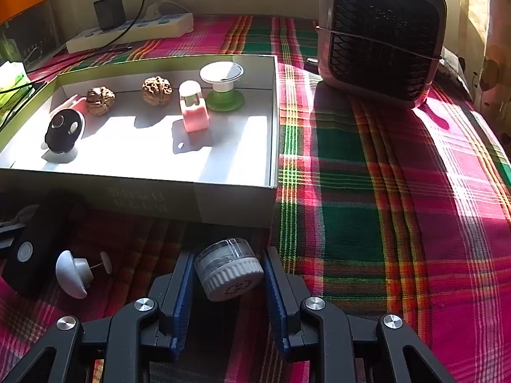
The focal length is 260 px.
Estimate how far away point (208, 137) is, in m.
0.191
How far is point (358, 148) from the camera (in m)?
0.177
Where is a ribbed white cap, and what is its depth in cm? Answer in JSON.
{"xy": [228, 273], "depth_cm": 9.9}
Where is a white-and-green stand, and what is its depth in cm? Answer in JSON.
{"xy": [222, 82], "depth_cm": 18.4}
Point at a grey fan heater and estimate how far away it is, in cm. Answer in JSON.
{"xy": [381, 30], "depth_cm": 15.9}
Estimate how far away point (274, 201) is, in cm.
11.9
